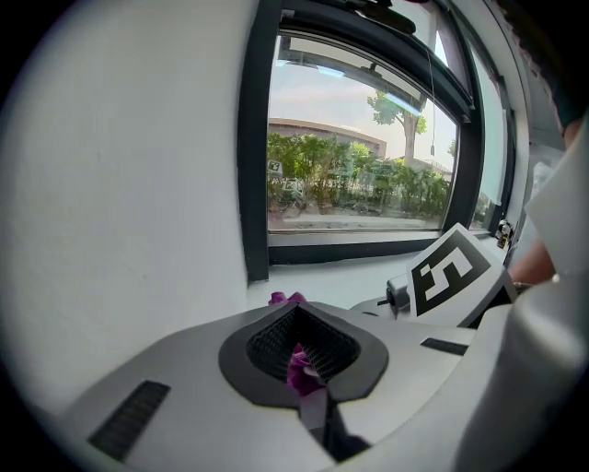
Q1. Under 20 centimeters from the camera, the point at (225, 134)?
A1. Yes

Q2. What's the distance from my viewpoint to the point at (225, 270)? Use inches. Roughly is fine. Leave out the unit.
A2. 6

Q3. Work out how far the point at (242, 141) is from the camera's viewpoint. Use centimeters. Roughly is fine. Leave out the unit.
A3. 17

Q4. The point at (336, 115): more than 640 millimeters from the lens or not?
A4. No

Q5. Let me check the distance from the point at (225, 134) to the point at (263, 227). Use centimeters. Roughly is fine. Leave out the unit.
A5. 14

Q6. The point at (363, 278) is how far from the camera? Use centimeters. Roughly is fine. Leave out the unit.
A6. 30

